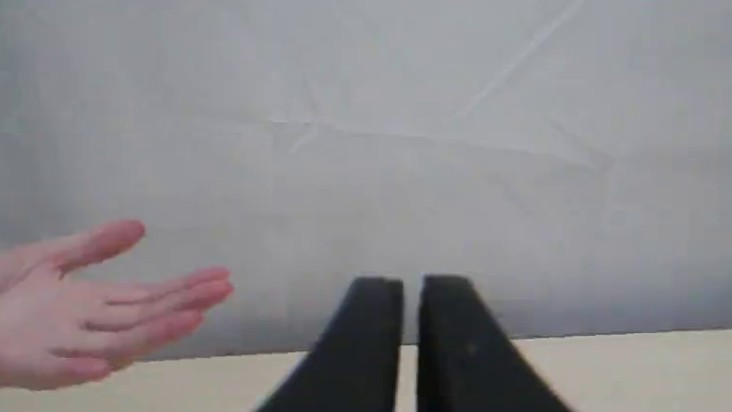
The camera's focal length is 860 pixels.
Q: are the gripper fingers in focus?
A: No, they look blurry.
Q: the depth at the point at <66, 42>? Answer in m.
A: 0.713
Q: the grey-white cloth backdrop at <453, 65> further than 0.3 m from cam
A: yes
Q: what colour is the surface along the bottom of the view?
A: pale cream
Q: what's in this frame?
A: An open human hand reaches in from the left above a pale surface, with a wrinkled grey backdrop behind and the dark gripper fingers at the bottom.
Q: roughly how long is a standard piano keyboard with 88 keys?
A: It's about 1.2 m from end to end.
